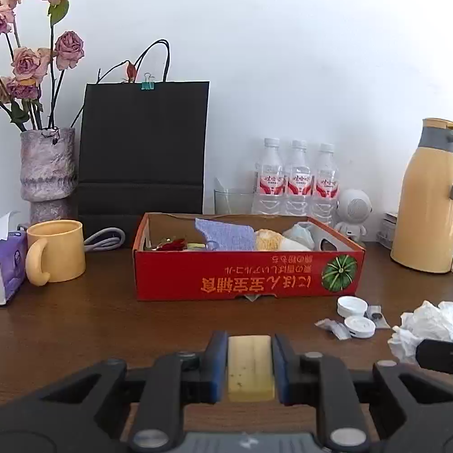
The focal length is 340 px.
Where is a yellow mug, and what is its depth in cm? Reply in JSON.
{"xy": [55, 257], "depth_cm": 44.7}
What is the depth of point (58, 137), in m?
0.566
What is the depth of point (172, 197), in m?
0.632
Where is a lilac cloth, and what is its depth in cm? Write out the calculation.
Pixel: (241, 238)
Edges: (202, 234), (255, 240)
Apparent size = √((255 − 202)² + (240 − 234)²) = 53 px
True size ≈ 8.6 cm
Distance = focal length × true size ÷ apparent size = 340 × 8.6 ÷ 53 = 55.2 cm
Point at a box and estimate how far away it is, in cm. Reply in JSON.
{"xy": [190, 275], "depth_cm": 43.5}
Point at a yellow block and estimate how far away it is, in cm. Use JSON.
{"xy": [248, 353], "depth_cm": 12.3}
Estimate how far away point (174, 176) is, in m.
0.619
